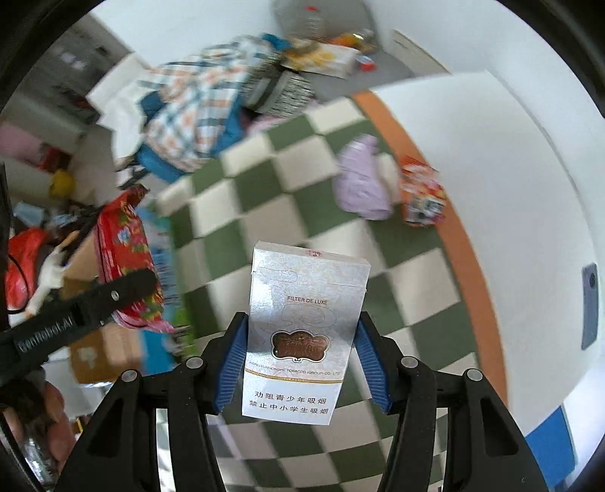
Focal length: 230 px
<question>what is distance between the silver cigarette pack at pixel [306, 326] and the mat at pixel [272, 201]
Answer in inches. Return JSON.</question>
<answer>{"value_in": 8.4}</answer>
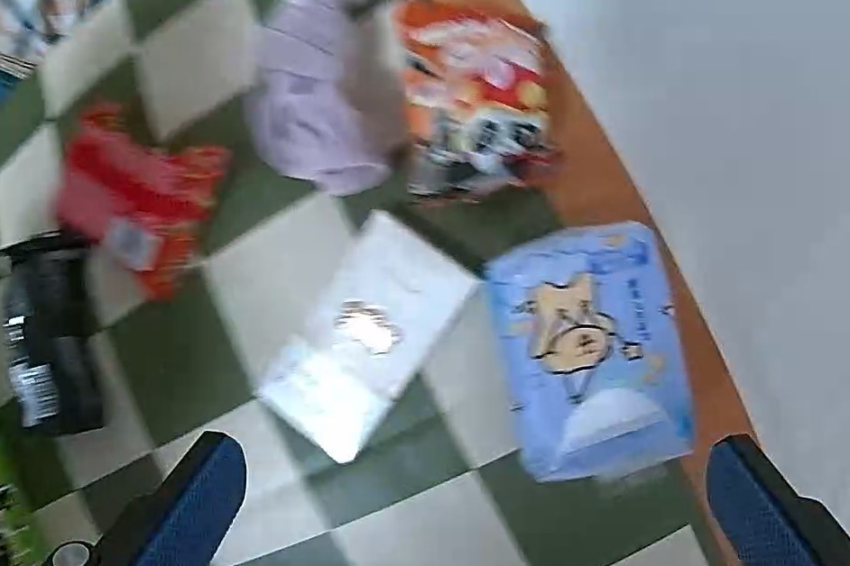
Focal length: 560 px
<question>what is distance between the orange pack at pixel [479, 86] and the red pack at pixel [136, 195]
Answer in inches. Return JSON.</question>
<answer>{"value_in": 6.5}</answer>
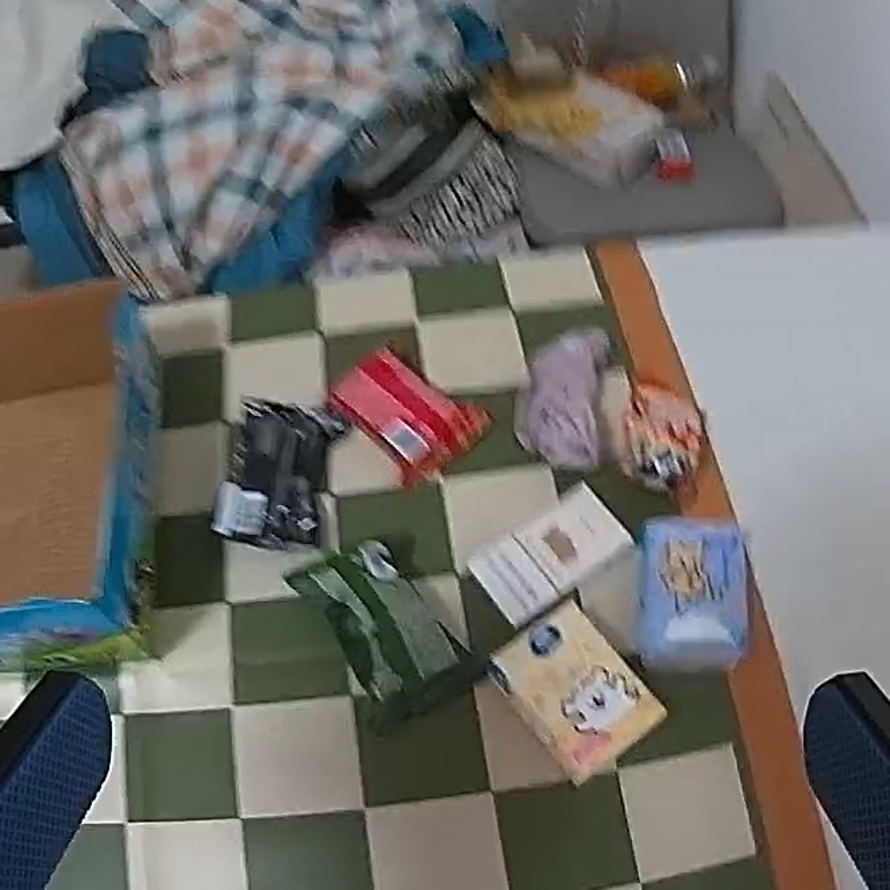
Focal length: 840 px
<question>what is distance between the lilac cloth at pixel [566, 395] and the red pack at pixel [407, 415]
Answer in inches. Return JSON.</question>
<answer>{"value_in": 4.6}</answer>
